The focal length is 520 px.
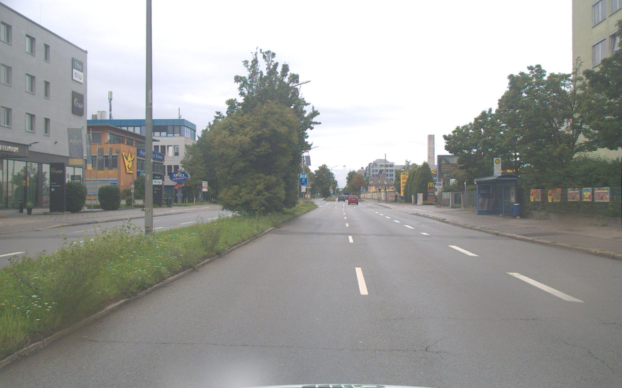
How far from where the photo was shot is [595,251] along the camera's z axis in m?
15.3

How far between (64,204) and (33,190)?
24.9 ft

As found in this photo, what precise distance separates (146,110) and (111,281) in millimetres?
5586

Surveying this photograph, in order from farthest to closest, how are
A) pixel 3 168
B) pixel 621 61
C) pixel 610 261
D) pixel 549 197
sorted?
pixel 3 168 > pixel 549 197 > pixel 621 61 > pixel 610 261

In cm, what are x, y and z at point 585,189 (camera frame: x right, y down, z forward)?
(1313, -8, 2548)

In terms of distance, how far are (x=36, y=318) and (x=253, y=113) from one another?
941 inches

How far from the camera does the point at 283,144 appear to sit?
26.1m

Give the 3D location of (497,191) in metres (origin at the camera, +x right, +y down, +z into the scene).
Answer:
(13.03, 0.07, 37.53)

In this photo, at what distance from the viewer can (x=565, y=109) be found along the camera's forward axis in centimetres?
2936

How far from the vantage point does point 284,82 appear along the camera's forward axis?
2916cm

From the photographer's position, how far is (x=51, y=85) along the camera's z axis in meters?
47.0

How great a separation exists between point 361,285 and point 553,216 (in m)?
23.2

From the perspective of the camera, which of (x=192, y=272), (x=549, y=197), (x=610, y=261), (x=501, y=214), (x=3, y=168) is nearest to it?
(x=192, y=272)

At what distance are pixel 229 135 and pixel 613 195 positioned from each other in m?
18.1

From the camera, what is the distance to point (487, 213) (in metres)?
38.3

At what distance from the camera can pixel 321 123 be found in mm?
34317

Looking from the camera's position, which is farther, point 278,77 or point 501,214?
point 501,214

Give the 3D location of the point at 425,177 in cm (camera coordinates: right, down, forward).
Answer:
(1674, -190, 7977)

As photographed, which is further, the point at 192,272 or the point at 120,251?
the point at 192,272

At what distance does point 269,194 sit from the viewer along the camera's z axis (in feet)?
86.5

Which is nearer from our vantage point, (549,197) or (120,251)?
(120,251)

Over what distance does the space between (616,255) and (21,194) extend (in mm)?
50581

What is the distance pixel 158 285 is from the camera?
8.07 metres
